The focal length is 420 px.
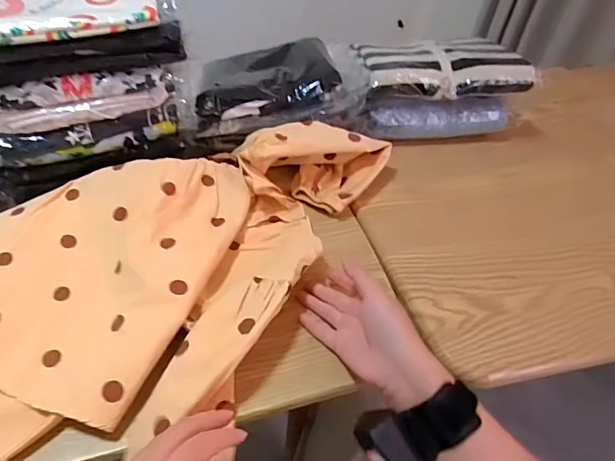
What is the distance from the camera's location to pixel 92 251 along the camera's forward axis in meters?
0.456

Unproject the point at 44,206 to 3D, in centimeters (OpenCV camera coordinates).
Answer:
(-33.3, -3.0, 48.4)

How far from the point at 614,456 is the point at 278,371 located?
4.499ft

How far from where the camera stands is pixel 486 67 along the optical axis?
2.213 ft

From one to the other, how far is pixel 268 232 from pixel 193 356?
19.5 centimetres

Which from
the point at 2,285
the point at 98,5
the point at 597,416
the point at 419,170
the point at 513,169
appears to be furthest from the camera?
the point at 597,416

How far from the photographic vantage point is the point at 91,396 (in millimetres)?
360

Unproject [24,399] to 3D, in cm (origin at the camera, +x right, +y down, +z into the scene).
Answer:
(-26.1, 15.7, 35.5)

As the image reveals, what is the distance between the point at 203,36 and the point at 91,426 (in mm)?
1339

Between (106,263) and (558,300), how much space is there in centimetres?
49.3

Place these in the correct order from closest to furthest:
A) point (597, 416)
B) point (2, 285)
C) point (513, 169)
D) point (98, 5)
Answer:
point (2, 285)
point (98, 5)
point (513, 169)
point (597, 416)

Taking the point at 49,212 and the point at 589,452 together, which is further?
the point at 589,452

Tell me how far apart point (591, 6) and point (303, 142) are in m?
1.294

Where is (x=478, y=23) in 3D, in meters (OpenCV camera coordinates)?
(0.648, -0.805, 1.733)

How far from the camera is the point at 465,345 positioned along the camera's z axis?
46.4 cm

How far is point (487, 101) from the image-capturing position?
69.0cm

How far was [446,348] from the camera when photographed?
459 mm

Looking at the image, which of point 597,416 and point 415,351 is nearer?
point 415,351

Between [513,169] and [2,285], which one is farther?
[513,169]

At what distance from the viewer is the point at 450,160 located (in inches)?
35.73

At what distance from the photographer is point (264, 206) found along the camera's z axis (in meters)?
0.575

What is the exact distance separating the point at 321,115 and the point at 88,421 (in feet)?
1.699

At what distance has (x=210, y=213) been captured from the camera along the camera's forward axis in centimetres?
51.5
